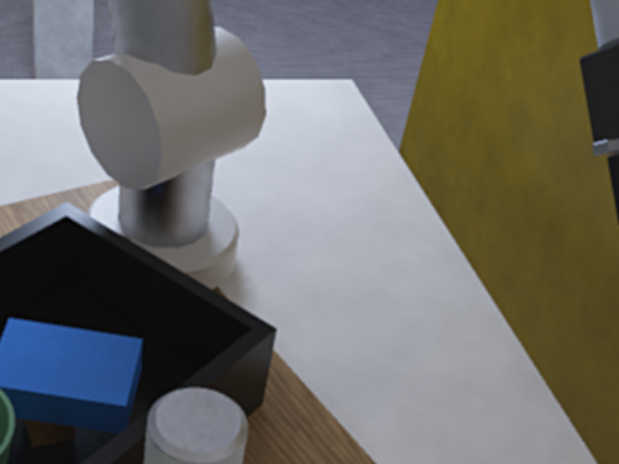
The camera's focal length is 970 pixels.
camera to the point at x=463, y=86 distance pls
Answer in a sentence.
It's about 107.0 cm away.
So how far away from us is the point at x=413, y=148 in this picture? Answer in a sentence.
The point at x=413, y=148 sits about 119.3 cm away.
The point at x=36, y=39 and the point at x=26, y=259: which one is nearer to the camera? Answer in a sentence.
The point at x=26, y=259 is closer to the camera.
How far does the camera sit from the point at x=229, y=140? Answer in a sentence.
Its depth is about 73.4 cm.
